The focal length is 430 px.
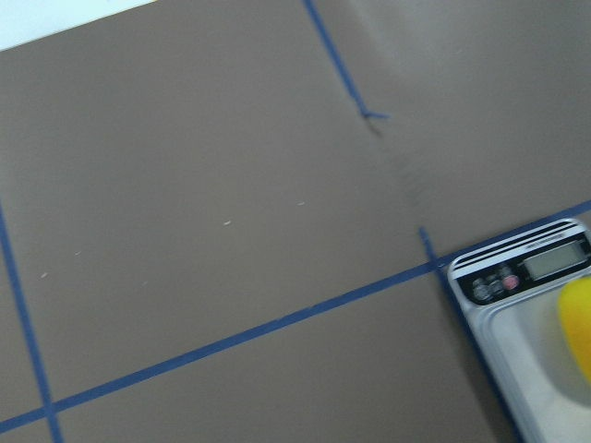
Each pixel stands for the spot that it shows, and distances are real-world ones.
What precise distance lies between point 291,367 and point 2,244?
1.042 feet

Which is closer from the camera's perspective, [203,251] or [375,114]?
[203,251]

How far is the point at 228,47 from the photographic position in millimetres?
482

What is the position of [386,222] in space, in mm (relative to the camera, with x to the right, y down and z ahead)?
(92, -1, 436)

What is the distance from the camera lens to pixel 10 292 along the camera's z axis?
0.425m

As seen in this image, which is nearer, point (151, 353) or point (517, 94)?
point (151, 353)

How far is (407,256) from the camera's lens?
42.8 centimetres

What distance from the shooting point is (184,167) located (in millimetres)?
451

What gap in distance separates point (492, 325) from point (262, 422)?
225mm

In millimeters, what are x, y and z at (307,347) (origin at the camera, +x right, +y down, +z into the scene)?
(11, 118, 410)

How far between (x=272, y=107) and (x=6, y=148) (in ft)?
0.949

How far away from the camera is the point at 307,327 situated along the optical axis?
41.4 centimetres

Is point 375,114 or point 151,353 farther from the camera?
point 375,114

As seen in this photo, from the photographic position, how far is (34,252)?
433mm

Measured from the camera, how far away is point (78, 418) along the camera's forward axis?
39.9cm

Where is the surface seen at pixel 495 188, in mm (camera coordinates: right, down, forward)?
(205, -36, 442)

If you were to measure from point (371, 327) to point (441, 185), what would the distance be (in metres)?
0.162

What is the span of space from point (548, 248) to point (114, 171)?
438 millimetres

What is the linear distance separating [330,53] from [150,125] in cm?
21.3

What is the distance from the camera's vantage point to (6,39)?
0.488m

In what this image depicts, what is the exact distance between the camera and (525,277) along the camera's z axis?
1.308ft
